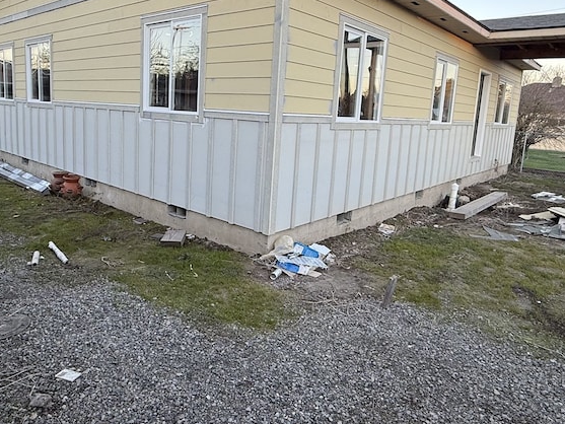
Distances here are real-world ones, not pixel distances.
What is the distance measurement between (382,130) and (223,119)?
2805 mm

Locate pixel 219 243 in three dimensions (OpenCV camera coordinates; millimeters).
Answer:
(-850, 384, 5219)

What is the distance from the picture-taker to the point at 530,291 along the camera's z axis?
4789 mm

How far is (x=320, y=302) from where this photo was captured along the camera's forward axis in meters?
4.08

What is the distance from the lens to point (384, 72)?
6065 millimetres

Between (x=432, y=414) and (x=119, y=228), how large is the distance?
4.62 metres

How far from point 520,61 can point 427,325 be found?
11.1m

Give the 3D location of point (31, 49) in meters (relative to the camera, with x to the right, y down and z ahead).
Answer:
(-5.54, -3.60, 8.02)

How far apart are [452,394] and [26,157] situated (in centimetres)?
952

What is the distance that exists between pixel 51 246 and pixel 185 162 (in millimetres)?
1953

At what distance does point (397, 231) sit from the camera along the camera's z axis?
6.70 meters

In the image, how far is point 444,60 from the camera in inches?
316

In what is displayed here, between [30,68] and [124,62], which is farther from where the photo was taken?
[30,68]

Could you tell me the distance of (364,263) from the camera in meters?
5.21

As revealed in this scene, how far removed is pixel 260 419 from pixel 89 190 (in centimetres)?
613

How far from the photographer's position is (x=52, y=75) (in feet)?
24.5

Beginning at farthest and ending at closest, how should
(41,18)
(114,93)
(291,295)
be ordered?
(41,18)
(114,93)
(291,295)

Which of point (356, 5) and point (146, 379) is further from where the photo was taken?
point (356, 5)

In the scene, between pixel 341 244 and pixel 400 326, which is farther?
pixel 341 244

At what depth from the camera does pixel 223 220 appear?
507 cm

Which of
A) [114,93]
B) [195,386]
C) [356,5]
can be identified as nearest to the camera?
[195,386]

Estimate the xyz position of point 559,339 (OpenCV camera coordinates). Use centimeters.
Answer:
(239, 107, 382)

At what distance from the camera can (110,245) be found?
16.8 feet
